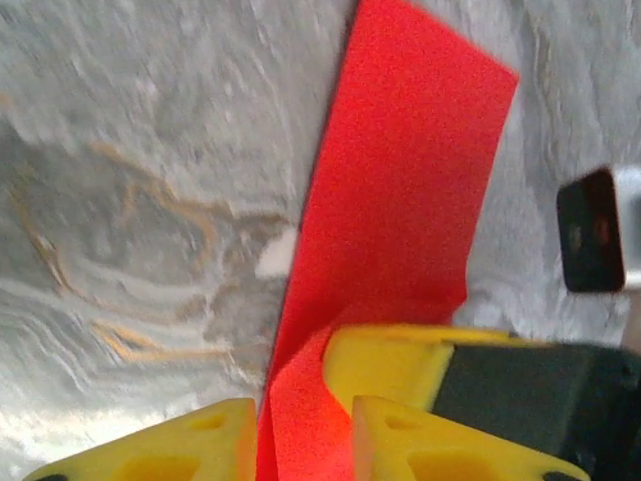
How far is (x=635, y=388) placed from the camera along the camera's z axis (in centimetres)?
13.2

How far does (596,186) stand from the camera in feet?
0.575

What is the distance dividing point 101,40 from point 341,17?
0.234ft

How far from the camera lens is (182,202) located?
0.129 metres

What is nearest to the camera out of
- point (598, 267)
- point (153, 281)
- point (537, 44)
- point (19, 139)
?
point (19, 139)

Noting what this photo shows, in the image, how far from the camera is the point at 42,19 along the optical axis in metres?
0.099

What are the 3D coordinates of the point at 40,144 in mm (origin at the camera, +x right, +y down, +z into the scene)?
(-60, -21, 104)

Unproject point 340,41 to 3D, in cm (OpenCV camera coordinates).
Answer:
(0.6, -5.9, 15.0)

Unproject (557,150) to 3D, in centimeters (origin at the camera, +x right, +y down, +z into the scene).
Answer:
(11.7, -4.4, 25.3)

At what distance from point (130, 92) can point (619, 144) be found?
28.9 centimetres

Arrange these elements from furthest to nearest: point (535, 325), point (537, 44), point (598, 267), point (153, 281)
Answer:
point (535, 325) → point (537, 44) → point (598, 267) → point (153, 281)

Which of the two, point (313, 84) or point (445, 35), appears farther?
point (445, 35)

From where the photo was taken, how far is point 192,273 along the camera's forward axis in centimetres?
13.6

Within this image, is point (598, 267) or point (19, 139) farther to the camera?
point (598, 267)

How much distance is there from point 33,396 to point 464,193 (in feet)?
0.550

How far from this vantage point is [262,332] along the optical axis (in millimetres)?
158

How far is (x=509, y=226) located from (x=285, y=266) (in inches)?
5.16

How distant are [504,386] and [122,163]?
107 millimetres

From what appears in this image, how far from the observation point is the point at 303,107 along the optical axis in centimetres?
14.7

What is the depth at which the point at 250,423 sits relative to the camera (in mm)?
80

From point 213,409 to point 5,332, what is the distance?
60 millimetres

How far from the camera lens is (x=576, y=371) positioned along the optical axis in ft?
0.406

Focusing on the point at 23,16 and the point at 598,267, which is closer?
the point at 23,16
